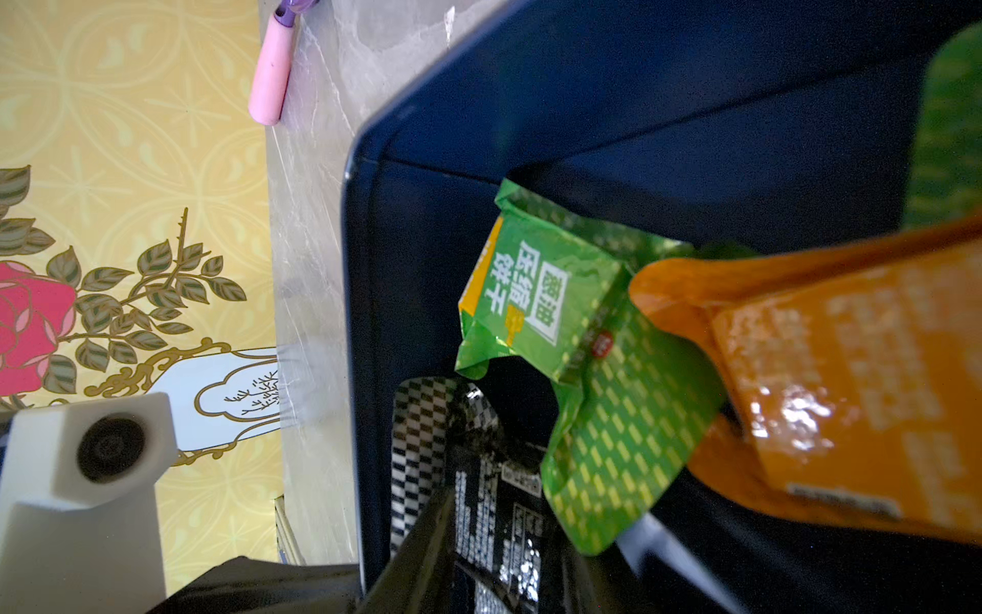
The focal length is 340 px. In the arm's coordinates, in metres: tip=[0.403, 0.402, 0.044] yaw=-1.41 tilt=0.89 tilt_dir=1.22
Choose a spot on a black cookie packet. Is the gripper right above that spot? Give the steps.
Black cookie packet: at (494, 521)
Going straight down, the gripper lands at: (501, 505)
Gap right in the picture ≈ 0.002 m
Gap up in the picture ≈ -0.002 m
Picture right, in the arm's axes = (cos(yaw), sin(yaw)) = (cos(-1.41), sin(-1.41)) = (0.160, -0.987)
Picture up, in the arm's axes = (-sin(yaw), cos(yaw)) = (0.987, 0.160)
Move = gap right * picture right + gap up * picture up = 0.002 * (0.160, -0.987) + (-0.002) * (0.987, 0.160) = (-0.002, -0.002) m
Goal = tip + move = (0.403, 0.402) + (-0.002, -0.002) = (0.401, 0.400) m
Length of the move = sqrt((-0.002)^2 + (-0.002)^2) = 0.003 m
Lined up (within 0.02 m)? 0.003 < 0.02, so yes
